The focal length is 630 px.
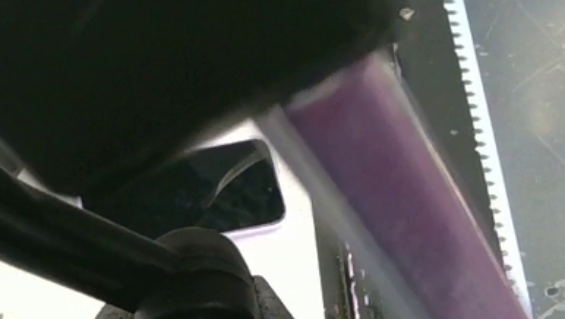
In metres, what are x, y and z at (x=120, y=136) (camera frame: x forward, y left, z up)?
(0.071, 0.018, 0.003)

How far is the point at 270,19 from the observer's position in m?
0.067

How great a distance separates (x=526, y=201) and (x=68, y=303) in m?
0.348

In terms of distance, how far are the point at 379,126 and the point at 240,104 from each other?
27 millimetres

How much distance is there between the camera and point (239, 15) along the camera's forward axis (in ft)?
0.217

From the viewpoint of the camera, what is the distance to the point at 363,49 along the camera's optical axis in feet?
0.235

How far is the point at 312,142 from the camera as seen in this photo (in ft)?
0.294

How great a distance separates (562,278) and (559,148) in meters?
0.104

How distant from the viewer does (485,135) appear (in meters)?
0.516

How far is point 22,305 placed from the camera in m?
0.425

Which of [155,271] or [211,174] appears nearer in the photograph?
[155,271]

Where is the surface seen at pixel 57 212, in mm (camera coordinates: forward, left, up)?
(99, 36, -9)

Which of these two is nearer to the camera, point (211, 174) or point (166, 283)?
point (166, 283)

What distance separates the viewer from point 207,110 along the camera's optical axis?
0.233 ft

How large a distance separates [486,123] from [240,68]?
1.576 ft

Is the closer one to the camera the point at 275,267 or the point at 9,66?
the point at 9,66

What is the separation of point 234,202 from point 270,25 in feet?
1.317

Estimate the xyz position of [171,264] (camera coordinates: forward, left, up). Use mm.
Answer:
(109, 20, -18)

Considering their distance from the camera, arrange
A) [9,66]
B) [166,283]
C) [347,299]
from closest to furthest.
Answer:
[9,66], [166,283], [347,299]

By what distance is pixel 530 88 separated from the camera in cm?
53.8

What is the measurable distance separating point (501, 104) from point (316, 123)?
1.552ft

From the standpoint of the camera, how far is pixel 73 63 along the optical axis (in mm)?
65

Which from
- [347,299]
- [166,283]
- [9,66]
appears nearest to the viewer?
[9,66]
